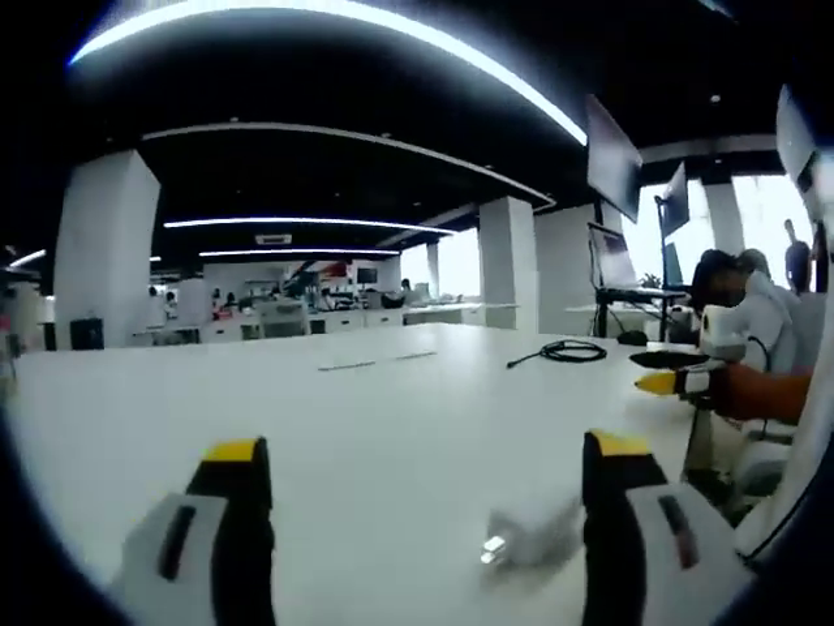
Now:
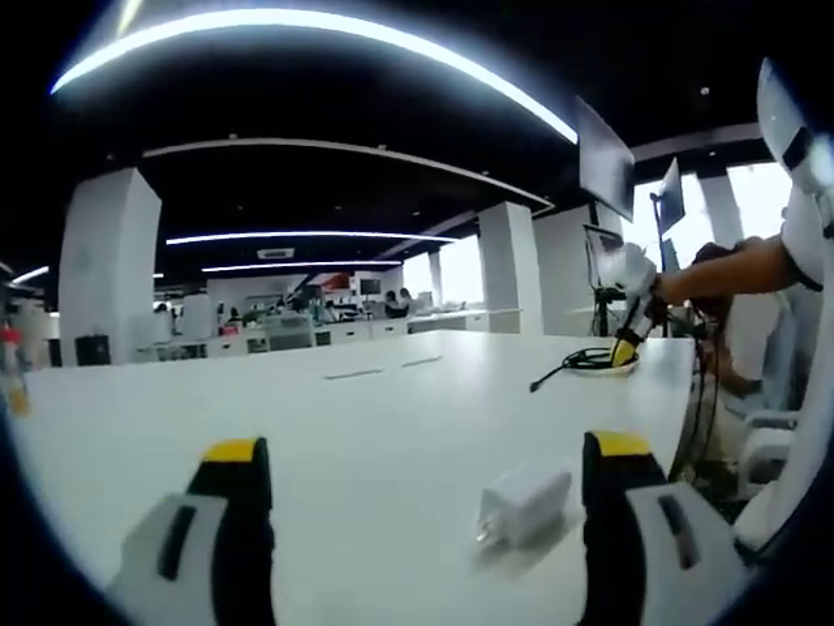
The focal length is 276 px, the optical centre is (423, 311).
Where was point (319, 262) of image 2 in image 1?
[317, 249]
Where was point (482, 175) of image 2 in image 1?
[485, 168]
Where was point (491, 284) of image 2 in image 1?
[489, 279]
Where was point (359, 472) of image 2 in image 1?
[352, 478]
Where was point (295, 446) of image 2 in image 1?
[284, 445]
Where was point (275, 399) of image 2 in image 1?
[265, 391]
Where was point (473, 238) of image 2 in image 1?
[473, 231]
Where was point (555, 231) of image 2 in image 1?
[556, 228]
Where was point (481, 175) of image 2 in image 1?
[484, 168]
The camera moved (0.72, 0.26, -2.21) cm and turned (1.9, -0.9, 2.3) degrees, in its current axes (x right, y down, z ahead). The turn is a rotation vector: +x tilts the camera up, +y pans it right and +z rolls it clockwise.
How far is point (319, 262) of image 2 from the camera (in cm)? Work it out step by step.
Match in image 1: (317, 249)
Lens distortion: small
With the camera's turn undone = (317, 249) rotated by (-1.9, 0.9, -2.3) degrees = (320, 263)
Parallax in x = 320 - 319 = 1 px, too small to triangulate
Depth by eye ≈ 588.8 cm
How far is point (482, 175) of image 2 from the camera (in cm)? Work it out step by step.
Match in image 1: (485, 168)
Lens distortion: too large to triangulate
Depth by eye ≈ 353.4 cm
